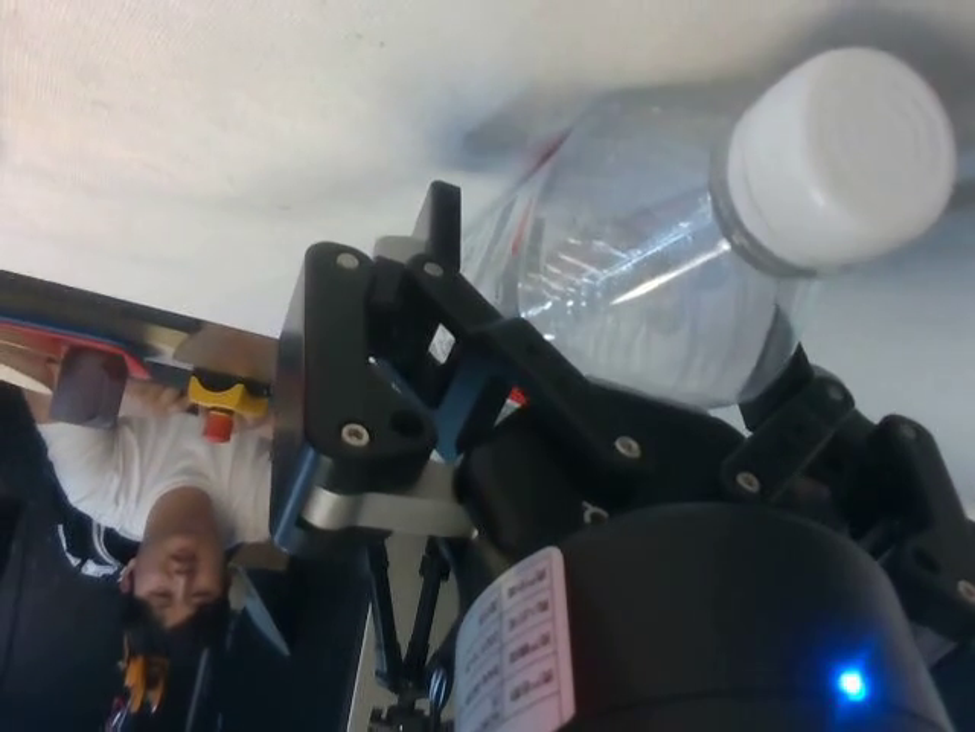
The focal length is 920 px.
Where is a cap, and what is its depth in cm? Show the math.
Location: (843, 153)
Opposite edges: (794, 68), (886, 252)
Span in pixels = √((886 - 794)² + (252 - 68)²) = 206 px
Physical span ≈ 3.3 cm
Depth = focal length · physical span / span in pixels = 920 · 3.3 / 206 = 14.7 cm
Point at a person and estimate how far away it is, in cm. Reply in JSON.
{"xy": [154, 505], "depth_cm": 180.3}
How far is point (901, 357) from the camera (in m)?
0.37
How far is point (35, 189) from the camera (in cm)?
35.5
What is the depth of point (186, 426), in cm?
182.7
